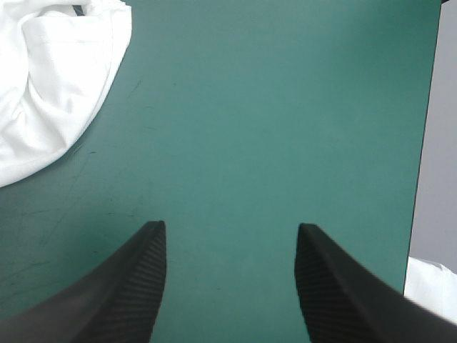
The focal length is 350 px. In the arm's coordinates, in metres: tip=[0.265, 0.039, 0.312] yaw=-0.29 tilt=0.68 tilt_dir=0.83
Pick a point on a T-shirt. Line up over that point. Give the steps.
T-shirt: pixel (50, 93)
Going straight down, the gripper lands at: (145, 241)
Error right in the image ≈ -0.096 m
Error up in the image ≈ 0.130 m
Image right, in the arm's axes = (cos(yaw), sin(yaw)) = (cos(-0.29), sin(-0.29)) = (0.958, -0.286)
Image up, in the arm's axes = (-sin(yaw), cos(yaw)) = (0.286, 0.958)
Move = error right × image right + error up × image up = -0.096 × (0.958, -0.286) + 0.130 × (0.286, 0.958) = (-0.055, 0.152) m
Goal = tip + move = (0.265, 0.039) + (-0.055, 0.152) = (0.210, 0.191) m
Length of the move = √((-0.055)² + 0.152²) = 0.162 m
Lined up before moving (within 0.02 m)? 0.162 ≥ 0.02, so no
